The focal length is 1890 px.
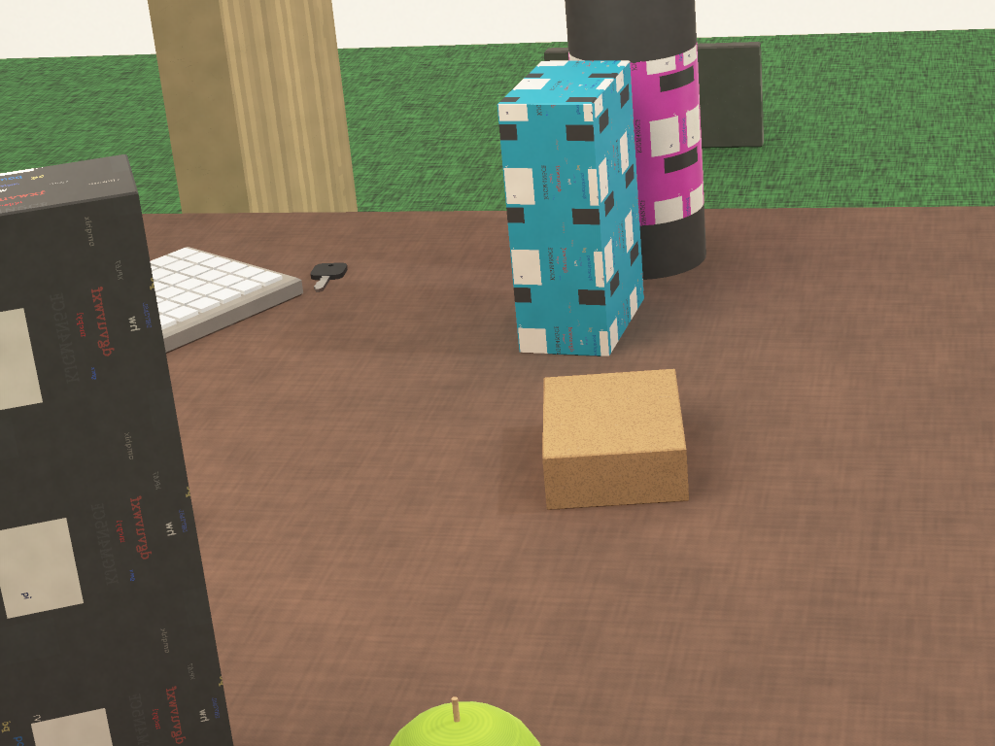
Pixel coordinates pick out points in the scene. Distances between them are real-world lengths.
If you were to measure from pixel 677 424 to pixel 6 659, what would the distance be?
41.6 cm

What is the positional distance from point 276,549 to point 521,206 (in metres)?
0.292

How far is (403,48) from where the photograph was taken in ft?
18.638

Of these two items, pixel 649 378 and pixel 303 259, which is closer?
pixel 649 378

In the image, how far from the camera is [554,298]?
1.195 metres

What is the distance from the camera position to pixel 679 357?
1.191 meters

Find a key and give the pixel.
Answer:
[326, 274]

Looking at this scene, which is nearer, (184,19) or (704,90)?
(184,19)

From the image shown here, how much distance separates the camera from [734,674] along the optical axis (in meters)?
0.861

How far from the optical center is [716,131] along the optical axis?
4.499 metres

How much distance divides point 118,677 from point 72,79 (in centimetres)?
515.3

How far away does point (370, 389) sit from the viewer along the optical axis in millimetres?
1188

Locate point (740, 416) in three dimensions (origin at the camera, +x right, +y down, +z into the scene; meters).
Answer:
(0.142, 0.025, 1.106)

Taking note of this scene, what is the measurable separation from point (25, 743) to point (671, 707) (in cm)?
27.9

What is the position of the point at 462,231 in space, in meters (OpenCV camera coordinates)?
(-0.027, -0.108, 1.443)

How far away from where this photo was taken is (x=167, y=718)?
0.773m

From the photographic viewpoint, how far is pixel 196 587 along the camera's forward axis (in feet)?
2.474

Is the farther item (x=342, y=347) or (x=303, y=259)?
(x=303, y=259)
